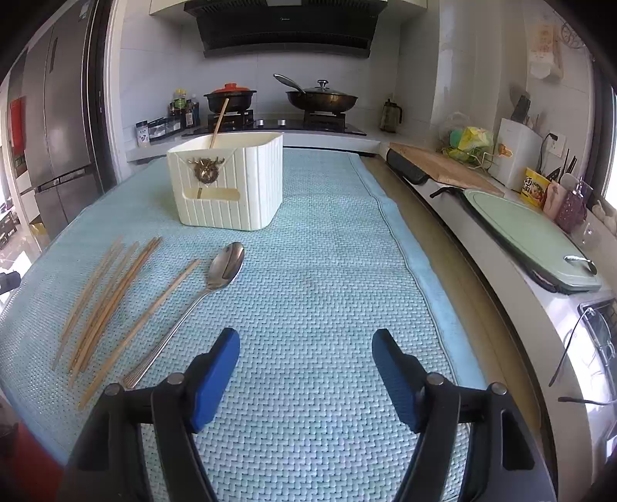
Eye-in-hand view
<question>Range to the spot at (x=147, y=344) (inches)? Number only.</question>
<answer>7.3</answer>
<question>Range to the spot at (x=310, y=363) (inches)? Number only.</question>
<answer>7.4</answer>
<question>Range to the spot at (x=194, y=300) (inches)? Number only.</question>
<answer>9.2</answer>
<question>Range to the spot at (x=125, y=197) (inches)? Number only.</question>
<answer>17.9</answer>
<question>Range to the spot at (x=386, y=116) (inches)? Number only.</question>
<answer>40.5</answer>
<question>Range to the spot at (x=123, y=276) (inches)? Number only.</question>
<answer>9.6</answer>
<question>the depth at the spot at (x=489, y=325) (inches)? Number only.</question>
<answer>8.6</answer>
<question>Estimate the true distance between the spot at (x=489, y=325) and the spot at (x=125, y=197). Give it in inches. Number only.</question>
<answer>30.1</answer>
